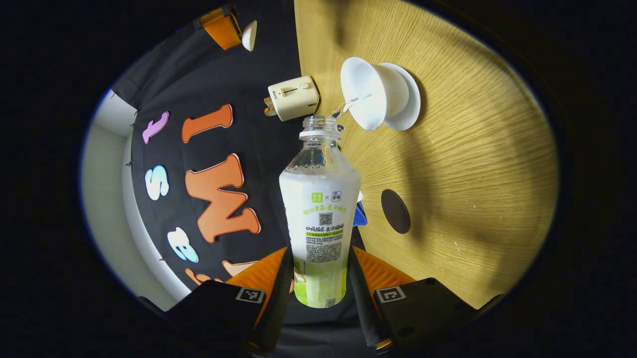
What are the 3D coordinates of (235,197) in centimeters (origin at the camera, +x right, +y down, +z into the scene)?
(-33.3, 7.0, 57.7)

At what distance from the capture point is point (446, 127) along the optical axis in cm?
9.2

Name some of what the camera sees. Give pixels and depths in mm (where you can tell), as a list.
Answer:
- white teacup (371, 94)
- clear water bottle (320, 199)
- dark round coaster (396, 211): 243 mm

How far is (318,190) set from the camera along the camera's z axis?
9.0 centimetres

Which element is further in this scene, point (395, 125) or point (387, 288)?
point (395, 125)

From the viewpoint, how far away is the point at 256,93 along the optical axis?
589 mm

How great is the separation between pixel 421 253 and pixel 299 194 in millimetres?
236

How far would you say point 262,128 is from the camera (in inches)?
23.85

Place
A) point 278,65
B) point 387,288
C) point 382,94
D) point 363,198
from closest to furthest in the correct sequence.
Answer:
point 387,288 → point 382,94 → point 363,198 → point 278,65

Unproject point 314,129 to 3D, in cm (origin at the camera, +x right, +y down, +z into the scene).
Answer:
(-0.2, -3.9, 10.0)

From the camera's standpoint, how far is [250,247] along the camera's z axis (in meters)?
0.57

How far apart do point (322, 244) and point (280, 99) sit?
493 millimetres

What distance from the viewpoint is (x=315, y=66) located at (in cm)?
34.6

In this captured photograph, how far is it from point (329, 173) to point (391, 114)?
7.7cm

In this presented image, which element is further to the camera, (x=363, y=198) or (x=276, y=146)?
(x=276, y=146)

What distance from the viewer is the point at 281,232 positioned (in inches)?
23.05

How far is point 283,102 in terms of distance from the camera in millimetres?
440

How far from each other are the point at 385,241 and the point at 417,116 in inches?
13.52
